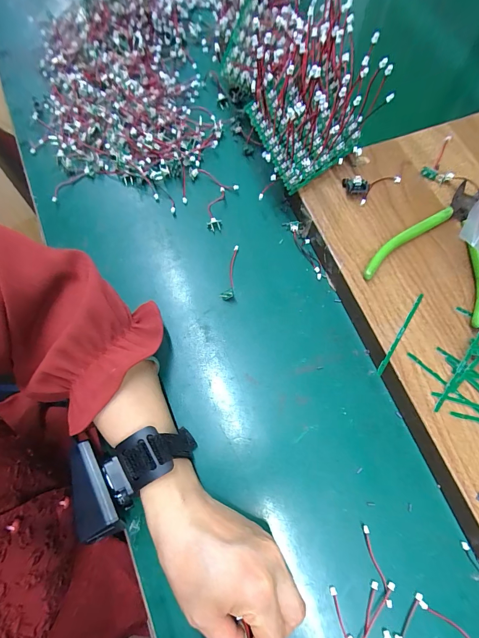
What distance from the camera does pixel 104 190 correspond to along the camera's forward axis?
395mm

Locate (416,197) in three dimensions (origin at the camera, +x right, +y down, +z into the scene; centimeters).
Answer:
(17.4, -11.1, 33.8)

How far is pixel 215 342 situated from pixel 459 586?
0.917ft

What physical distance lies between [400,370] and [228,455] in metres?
0.16

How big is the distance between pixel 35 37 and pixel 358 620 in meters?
0.76

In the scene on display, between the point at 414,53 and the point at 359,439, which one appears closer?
the point at 359,439

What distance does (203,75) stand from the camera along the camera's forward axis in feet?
1.55

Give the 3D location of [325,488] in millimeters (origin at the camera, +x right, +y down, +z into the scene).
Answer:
(73, 144, 237)

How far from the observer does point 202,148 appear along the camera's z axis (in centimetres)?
40.6

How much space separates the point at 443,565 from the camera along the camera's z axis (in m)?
0.21

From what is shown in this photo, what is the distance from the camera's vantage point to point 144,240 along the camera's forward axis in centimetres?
37.0

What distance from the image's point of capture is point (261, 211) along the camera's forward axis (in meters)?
0.37

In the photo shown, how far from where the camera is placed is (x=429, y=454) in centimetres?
24.3

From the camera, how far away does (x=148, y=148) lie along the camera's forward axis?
39.8cm

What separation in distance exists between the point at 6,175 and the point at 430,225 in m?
0.53

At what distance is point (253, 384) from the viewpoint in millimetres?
283

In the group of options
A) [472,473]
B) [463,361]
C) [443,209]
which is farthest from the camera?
[443,209]

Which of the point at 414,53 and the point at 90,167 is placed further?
the point at 414,53

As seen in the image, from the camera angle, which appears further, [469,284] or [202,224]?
[202,224]

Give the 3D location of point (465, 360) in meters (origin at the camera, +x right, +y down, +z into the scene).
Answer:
(0.185, 0.038, 0.254)

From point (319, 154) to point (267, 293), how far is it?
139mm

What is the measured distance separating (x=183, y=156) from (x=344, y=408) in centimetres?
33.0

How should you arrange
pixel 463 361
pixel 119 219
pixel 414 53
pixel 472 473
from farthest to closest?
pixel 414 53 → pixel 119 219 → pixel 463 361 → pixel 472 473
